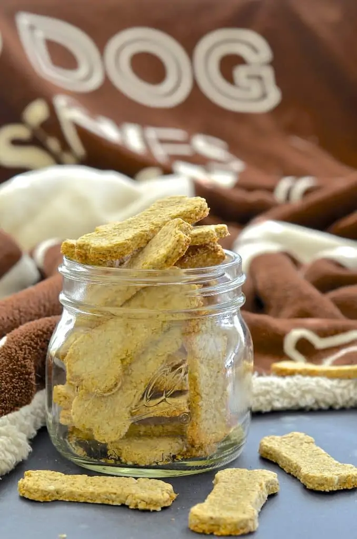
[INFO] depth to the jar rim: 16.7 inches.
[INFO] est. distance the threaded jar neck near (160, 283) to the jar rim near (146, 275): 0.3 inches.
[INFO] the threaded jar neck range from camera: 16.8 inches.
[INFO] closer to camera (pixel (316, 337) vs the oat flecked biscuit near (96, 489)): The oat flecked biscuit near (96, 489).
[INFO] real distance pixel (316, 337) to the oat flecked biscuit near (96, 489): 7.9 inches.
